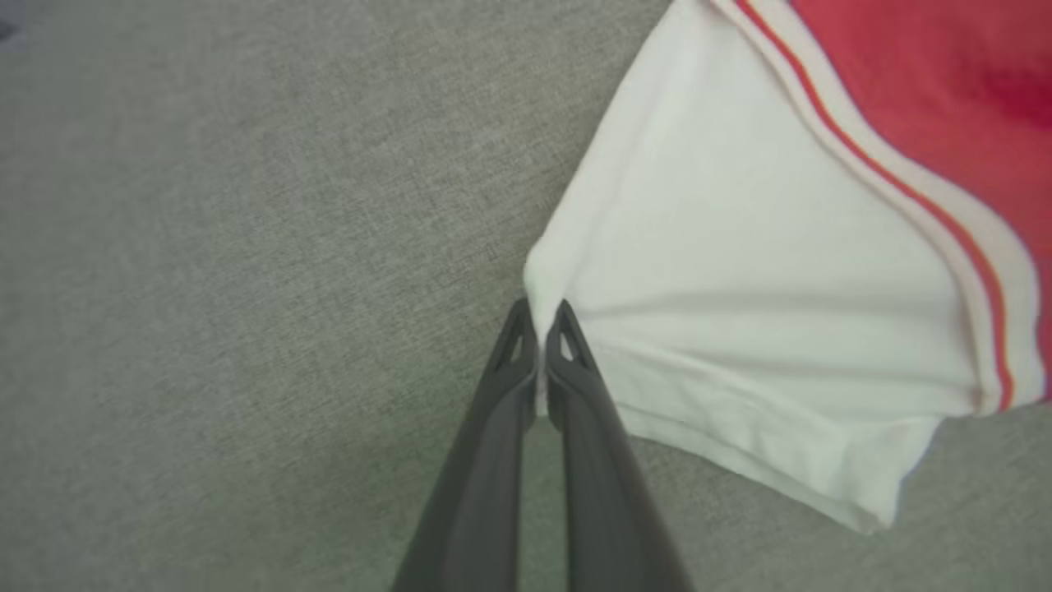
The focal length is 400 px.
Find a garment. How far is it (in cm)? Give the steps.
Pixel: (779, 293)
Opposite edges: (602, 121), (937, 425)
Size in the image = √((937 - 602)² + (425 - 121)²) = 452 px
True size ≈ 13.1 cm
Distance from the camera = focal length × true size / size in the image = 400 × 13.1 / 452 = 11.6 cm
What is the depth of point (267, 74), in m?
0.128
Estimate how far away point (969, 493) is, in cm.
10.9
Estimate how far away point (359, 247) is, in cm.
11.9
